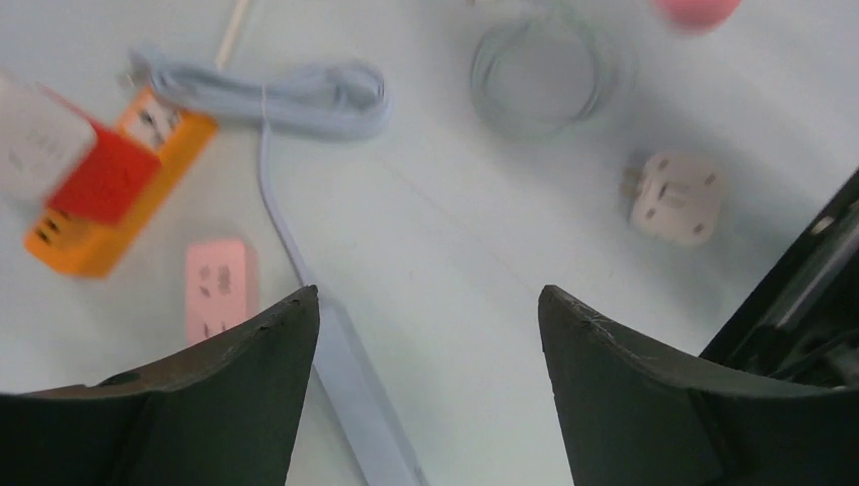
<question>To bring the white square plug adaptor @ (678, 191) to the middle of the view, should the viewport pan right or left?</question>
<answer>right</answer>
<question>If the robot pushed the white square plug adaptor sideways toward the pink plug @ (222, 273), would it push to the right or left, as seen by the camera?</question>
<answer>left</answer>
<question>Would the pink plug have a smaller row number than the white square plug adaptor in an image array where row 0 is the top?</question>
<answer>no</answer>
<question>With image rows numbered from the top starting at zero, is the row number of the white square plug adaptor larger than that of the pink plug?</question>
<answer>no</answer>
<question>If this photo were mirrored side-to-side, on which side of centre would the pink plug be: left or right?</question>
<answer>right</answer>
